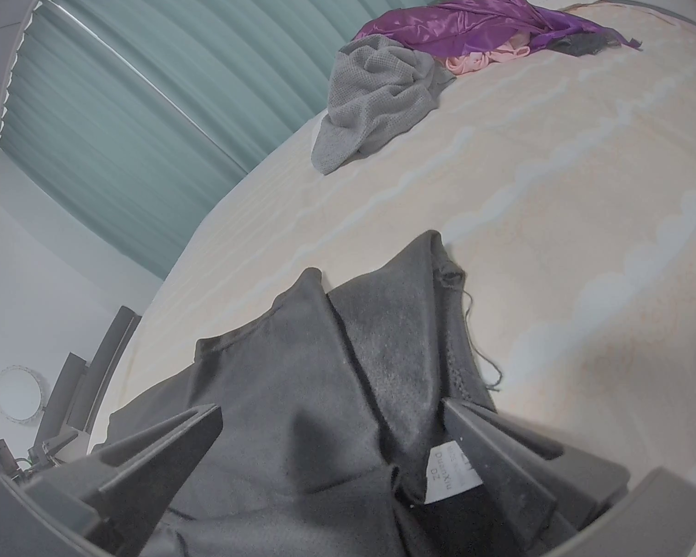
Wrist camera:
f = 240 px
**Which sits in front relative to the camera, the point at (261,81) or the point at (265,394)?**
The point at (265,394) is nearer the lens.

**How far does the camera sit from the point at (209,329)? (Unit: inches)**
10 inches, roughly.

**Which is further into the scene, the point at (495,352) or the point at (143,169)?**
The point at (143,169) is further.

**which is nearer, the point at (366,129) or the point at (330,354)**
That would be the point at (330,354).

